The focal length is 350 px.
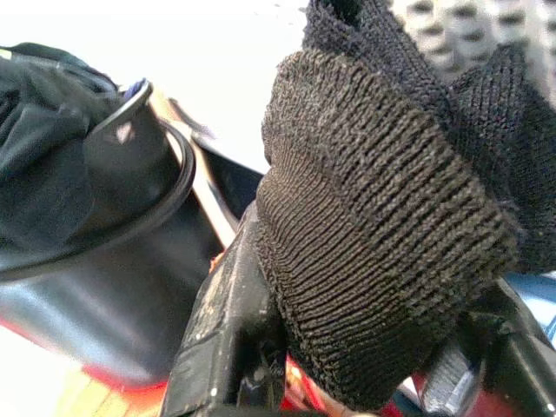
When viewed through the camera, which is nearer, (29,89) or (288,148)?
(288,148)

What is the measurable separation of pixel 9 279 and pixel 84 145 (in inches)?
4.24

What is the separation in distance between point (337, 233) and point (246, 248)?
0.061 feet

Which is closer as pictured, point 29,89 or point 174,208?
point 29,89

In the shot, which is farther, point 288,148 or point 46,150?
point 46,150

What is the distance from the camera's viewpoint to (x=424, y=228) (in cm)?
5.4

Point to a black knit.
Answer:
[382,234]

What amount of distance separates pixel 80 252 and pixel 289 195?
272 millimetres

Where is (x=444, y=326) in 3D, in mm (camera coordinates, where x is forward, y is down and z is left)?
(55, 19, -26)

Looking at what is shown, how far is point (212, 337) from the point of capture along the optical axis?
0.06 meters

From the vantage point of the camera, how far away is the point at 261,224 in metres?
0.07

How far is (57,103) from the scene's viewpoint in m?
0.26

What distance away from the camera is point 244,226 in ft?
0.23

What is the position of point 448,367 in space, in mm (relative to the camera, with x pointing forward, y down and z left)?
(65, 31, -32)

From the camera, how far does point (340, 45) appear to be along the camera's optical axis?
64mm

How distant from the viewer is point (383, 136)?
5.5 cm

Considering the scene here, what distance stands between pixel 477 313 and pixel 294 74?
0.177 ft

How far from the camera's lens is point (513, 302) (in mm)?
63
